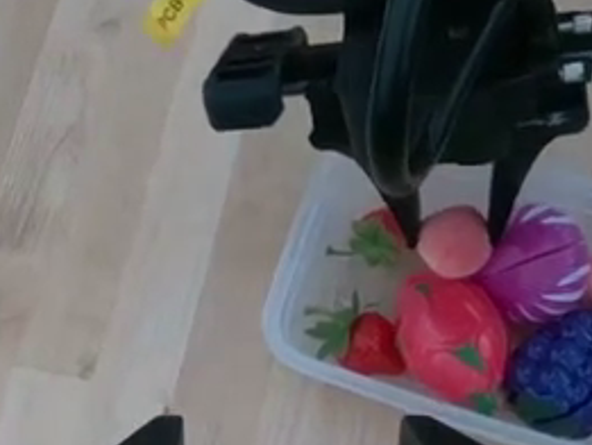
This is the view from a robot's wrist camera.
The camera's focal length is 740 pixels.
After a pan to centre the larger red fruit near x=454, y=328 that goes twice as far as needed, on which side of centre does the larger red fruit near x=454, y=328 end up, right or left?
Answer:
left
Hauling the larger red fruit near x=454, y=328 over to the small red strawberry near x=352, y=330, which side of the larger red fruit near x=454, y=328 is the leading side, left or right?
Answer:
left
